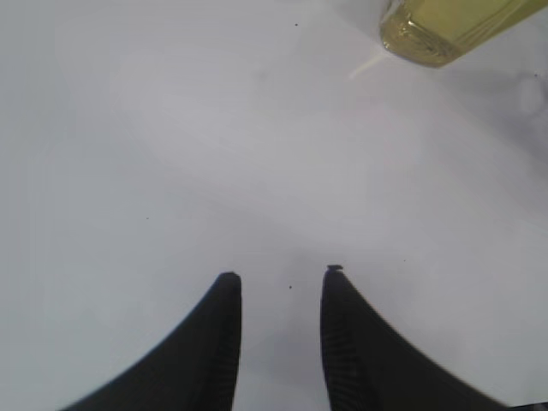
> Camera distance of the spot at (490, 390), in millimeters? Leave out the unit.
312
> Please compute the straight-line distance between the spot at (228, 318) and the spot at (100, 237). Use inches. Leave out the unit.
9.3
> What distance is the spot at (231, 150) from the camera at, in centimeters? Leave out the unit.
30.2
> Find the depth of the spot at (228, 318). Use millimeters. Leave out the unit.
93
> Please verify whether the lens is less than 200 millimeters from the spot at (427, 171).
No.
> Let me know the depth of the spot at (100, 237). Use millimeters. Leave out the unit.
300
